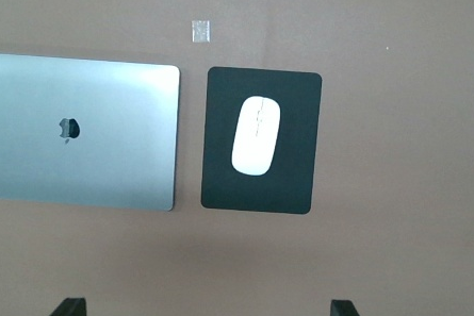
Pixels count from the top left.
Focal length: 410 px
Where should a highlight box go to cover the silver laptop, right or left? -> left
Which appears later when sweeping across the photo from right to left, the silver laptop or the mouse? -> the silver laptop
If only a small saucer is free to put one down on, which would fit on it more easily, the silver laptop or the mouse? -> the mouse
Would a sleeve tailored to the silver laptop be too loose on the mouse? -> yes
